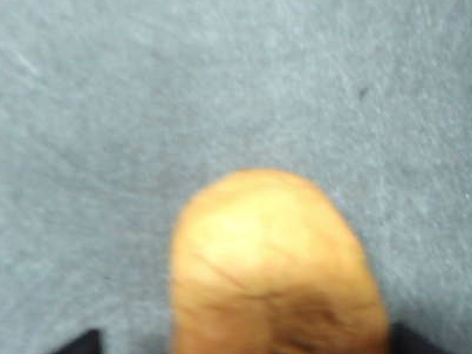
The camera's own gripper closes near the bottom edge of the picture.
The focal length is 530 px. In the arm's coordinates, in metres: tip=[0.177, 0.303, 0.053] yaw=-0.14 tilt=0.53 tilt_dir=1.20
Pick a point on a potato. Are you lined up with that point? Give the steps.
Potato: at (275, 337)
Where the gripper would land: (249, 344)
Offset right in the picture ~ 0.004 m
Offset up in the picture ~ 0.003 m
Picture right, in the arm's axes = (cos(yaw), sin(yaw)) = (cos(-0.14), sin(-0.14)) = (0.990, -0.140)
Picture up, in the arm's axes = (-sin(yaw), cos(yaw)) = (0.140, 0.990)
Move = offset right * picture right + offset up * picture up = 0.004 * (0.990, -0.140) + 0.003 * (0.140, 0.990) = (0.004, 0.002) m
Target = tip + move = (0.177, 0.303) + (0.004, 0.002) = (0.181, 0.305) m
Length of the move = sqrt(0.004**2 + 0.002**2) = 0.004 m
Lined up (within 0.02 m)? 0.004 < 0.02, so yes
